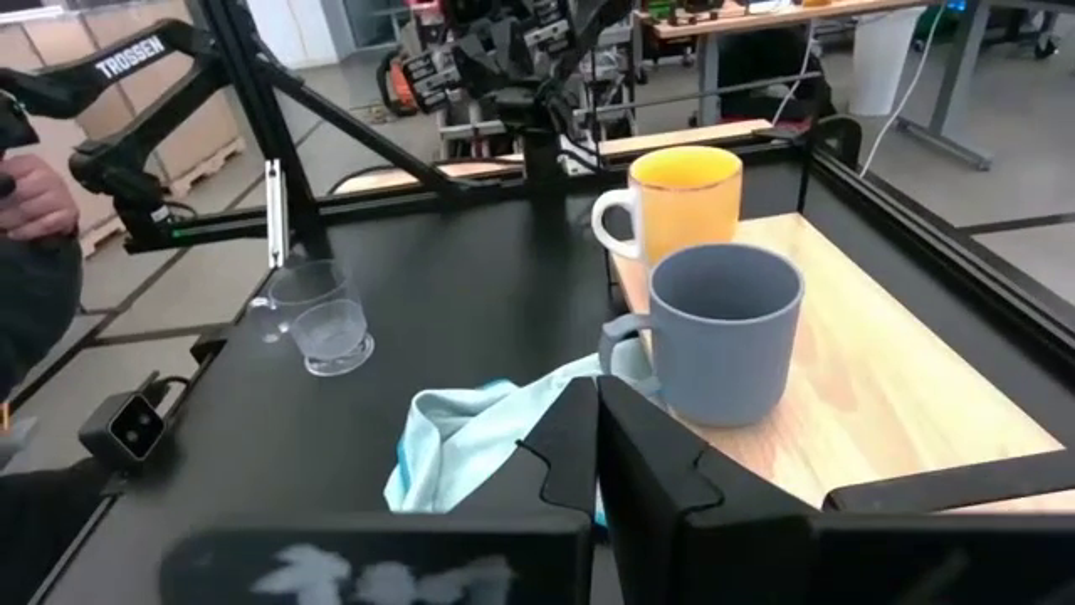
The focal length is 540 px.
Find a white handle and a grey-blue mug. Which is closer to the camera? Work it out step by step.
White handle: at (622, 199), depth: about 42.9 cm
Grey-blue mug: at (726, 286), depth: about 34.7 cm
Comparison: 34.7 < 42.9
Answer: grey-blue mug
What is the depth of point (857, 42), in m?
2.800
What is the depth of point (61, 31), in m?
2.709
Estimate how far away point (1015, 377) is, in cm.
39.5
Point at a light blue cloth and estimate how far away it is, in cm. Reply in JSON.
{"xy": [467, 422], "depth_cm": 40.5}
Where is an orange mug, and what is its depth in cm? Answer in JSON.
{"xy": [681, 195], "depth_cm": 39.0}
